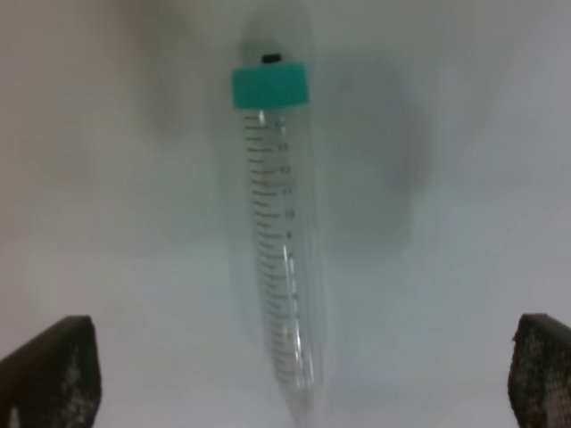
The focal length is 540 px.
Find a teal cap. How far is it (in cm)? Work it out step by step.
Location: (270, 86)
Endpoints: (232, 89), (307, 83)
Size in pixels = sqrt((307 - 232)**2 + (89 - 83)**2) = 75 px
Actual size ~ 2.1 cm
Distance from the camera = focal length * actual size / size in pixels = 540 * 2.1 / 75 = 15.1 cm
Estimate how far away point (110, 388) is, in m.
0.188
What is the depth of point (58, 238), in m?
0.176
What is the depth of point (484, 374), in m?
0.185
